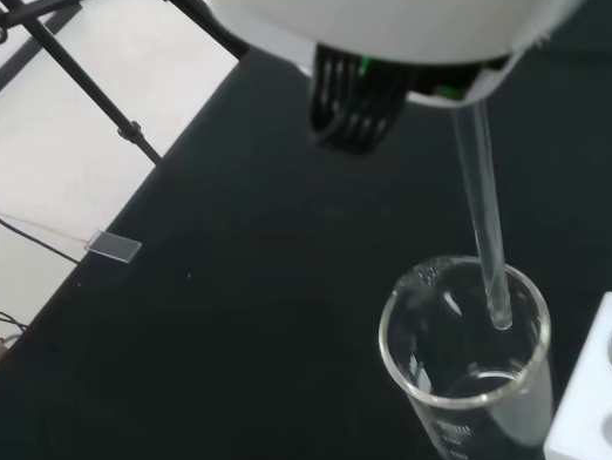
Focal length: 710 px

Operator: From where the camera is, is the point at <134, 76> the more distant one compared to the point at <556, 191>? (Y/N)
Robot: Y
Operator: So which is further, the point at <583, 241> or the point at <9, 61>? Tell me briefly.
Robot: The point at <9, 61> lies farther out.
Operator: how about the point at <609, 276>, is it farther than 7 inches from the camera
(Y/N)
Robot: Y
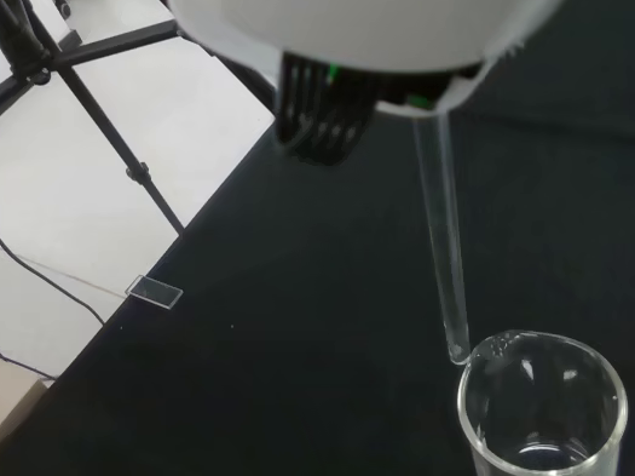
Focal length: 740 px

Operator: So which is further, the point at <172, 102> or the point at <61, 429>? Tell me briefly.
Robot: I'd go with the point at <172, 102>.
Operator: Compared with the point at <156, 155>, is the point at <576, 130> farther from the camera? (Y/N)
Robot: N
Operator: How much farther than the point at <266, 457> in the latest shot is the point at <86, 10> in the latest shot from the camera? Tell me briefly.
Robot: Depth difference is 88.5 inches.
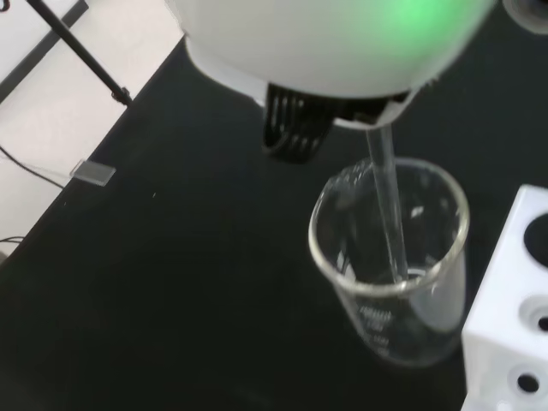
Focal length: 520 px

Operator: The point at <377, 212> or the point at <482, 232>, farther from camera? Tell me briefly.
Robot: The farther one is the point at <482, 232>.
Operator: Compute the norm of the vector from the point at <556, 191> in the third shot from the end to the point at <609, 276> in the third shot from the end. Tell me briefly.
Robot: My estimate is 2.7 inches.
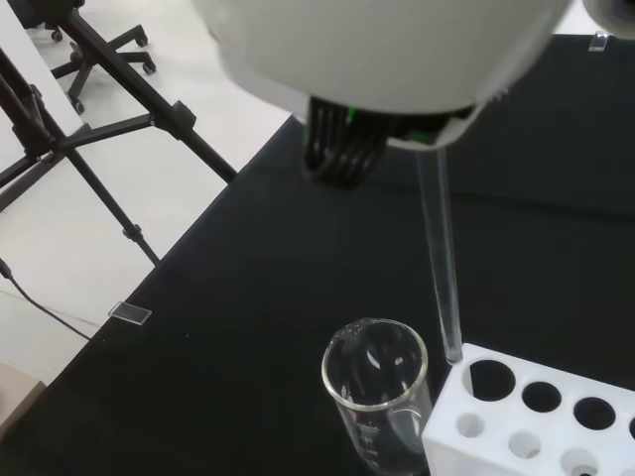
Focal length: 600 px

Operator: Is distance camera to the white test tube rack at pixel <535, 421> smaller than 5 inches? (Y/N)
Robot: N
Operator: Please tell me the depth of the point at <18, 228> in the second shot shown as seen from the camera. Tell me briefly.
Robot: 73.8 inches or so.
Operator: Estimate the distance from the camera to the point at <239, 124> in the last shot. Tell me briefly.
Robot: Looks like 93.5 inches.
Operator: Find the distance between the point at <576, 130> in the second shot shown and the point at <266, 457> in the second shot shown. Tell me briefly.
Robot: The distance is about 13.0 inches.
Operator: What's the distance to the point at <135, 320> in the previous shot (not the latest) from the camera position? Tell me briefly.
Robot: Roughly 14.1 inches.
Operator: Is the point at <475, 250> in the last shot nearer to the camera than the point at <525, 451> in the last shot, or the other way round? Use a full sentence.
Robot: That would be the point at <525, 451> in the last shot.
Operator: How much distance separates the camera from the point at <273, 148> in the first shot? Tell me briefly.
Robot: I'd estimate 21.4 inches.
